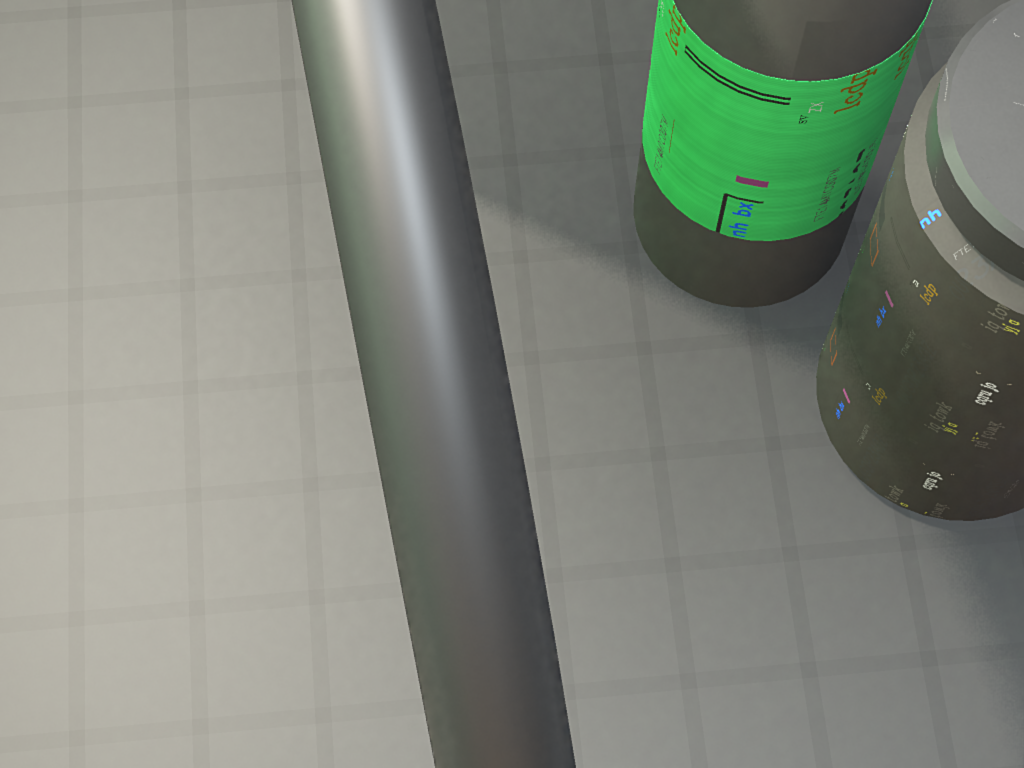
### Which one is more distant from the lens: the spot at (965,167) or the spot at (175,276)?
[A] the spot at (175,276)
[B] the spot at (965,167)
A

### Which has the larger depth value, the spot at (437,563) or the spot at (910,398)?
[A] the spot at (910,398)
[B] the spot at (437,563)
A

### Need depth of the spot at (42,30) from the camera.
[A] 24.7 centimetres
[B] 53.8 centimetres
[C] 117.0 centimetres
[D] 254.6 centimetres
B

